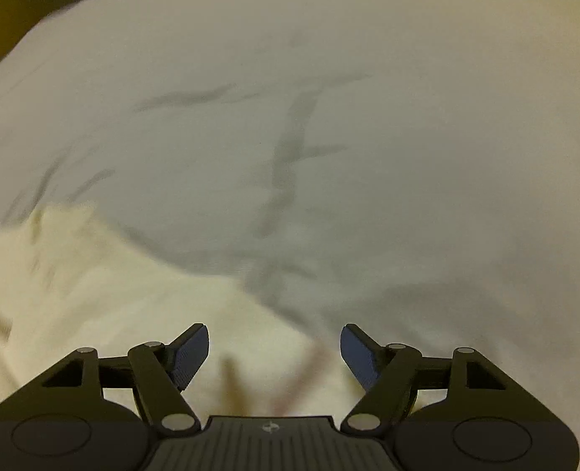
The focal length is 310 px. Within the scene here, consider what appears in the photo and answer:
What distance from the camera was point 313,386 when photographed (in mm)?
185

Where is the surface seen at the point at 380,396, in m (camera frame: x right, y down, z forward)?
(0.022, 0.037, 0.065)

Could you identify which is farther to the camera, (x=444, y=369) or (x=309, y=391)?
(x=309, y=391)

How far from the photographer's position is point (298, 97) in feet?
0.945

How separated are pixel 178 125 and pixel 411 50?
0.248 m

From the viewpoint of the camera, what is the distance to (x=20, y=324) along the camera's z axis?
0.206 meters

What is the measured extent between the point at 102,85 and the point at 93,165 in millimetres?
160

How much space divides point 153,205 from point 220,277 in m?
0.096

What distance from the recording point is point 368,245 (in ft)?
0.666

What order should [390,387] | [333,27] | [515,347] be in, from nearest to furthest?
[390,387]
[515,347]
[333,27]

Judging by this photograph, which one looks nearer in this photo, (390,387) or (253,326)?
(390,387)

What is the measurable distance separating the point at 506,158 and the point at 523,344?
5.21 inches

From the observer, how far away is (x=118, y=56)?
1.234 ft

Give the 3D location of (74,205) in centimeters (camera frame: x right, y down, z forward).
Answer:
(-21.6, -3.5, 26.3)

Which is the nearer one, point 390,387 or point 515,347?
point 390,387

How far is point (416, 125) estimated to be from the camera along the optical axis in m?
0.222

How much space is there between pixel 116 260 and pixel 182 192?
0.261 ft

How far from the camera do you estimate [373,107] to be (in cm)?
24.5

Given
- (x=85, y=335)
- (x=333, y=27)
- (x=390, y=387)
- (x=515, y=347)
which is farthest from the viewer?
(x=333, y=27)

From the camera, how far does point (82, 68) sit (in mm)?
377

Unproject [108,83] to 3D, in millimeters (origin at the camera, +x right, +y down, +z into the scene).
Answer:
(-247, -219, 347)

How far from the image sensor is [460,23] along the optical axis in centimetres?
25.7

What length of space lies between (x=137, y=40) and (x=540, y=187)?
1.801 feet
